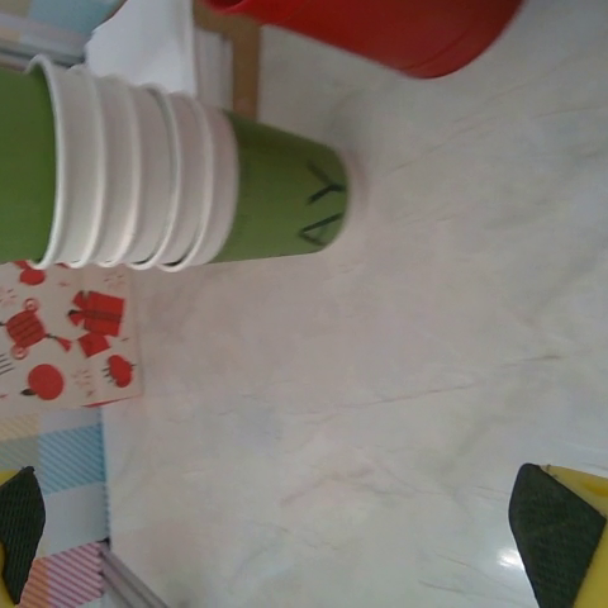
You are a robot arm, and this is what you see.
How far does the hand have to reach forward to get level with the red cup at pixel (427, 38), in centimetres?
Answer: 17.5cm
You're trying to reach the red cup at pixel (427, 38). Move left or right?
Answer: right
